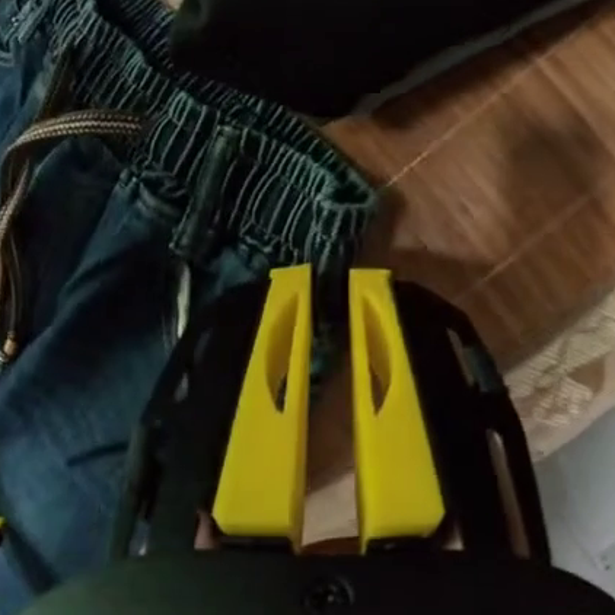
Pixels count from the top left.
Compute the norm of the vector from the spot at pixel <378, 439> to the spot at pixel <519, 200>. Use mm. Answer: Approximately 148 millimeters
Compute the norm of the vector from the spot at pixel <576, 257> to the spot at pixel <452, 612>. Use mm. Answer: Approximately 175 millimeters
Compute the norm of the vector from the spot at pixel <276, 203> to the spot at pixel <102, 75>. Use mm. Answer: Approximately 134 millimeters
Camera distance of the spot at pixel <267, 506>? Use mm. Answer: Approximately 63 millimeters
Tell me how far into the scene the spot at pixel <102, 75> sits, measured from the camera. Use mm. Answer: Approximately 195 millimeters
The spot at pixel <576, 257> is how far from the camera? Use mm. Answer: Approximately 165 millimeters
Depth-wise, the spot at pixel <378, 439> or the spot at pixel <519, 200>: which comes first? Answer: The spot at pixel <378, 439>
